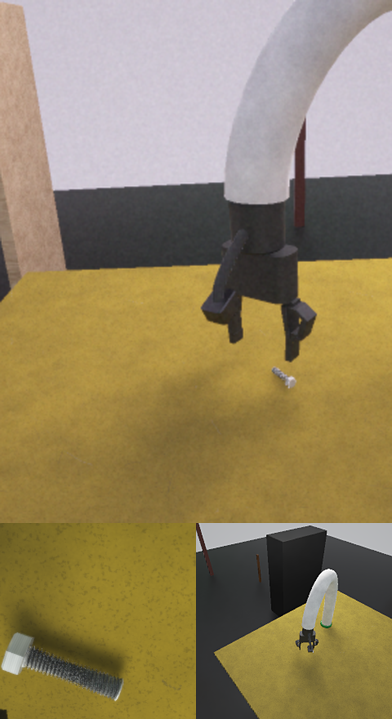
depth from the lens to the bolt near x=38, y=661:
13.9 centimeters
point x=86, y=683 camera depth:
14.1 centimeters
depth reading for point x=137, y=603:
13.4 centimeters
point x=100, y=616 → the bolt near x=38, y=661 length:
2.5 centimeters
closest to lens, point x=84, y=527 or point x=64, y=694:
point x=84, y=527
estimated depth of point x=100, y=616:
13.8 centimeters
